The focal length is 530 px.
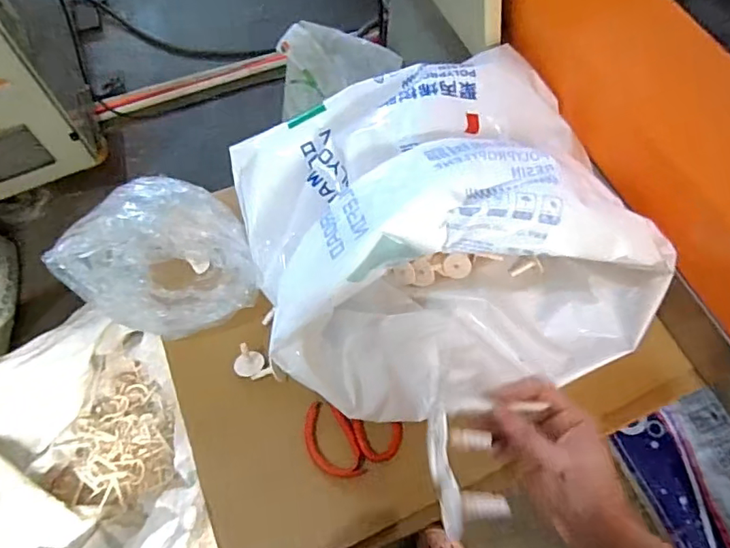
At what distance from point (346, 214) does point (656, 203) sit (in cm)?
34.8

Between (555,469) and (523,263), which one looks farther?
(523,263)

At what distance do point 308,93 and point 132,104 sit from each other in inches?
27.57

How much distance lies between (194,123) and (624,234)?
4.739 feet

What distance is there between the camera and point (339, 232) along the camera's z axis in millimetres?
493

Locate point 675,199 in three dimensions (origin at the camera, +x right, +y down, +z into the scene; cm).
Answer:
(31.9, -7.8, 53.6)

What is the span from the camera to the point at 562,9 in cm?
56.3

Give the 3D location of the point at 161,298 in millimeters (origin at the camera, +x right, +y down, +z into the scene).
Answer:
(-225, 26, 590)

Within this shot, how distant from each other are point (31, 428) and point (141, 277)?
0.851 metres

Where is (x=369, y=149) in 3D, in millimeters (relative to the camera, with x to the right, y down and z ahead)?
(5, -133, 554)

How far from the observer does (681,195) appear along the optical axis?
1.710 feet

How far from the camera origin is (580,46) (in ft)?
1.860

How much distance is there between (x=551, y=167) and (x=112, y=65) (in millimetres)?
1822

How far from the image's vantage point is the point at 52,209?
4.902ft

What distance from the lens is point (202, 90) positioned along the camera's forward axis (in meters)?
1.635

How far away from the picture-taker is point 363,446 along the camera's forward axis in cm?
58.4

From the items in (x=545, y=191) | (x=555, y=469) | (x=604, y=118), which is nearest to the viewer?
(x=555, y=469)

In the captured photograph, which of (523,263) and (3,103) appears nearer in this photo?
(523,263)

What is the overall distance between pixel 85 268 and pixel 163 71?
1571 millimetres

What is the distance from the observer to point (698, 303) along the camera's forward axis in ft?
1.962

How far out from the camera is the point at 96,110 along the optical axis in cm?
158.4

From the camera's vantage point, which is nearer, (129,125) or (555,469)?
(555,469)

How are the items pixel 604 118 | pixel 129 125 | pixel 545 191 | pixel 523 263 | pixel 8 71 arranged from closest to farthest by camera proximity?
1. pixel 545 191
2. pixel 604 118
3. pixel 523 263
4. pixel 8 71
5. pixel 129 125
